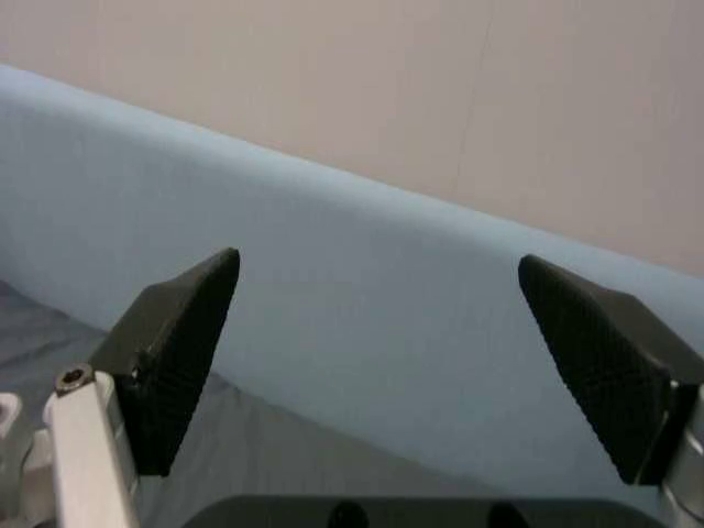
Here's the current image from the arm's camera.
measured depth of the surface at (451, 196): 74.2 cm
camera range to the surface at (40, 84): 76.7 cm
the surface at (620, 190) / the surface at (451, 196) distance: 31.7 cm
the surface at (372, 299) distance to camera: 68.3 cm
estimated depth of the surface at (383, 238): 66.2 cm
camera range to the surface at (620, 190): 68.4 cm
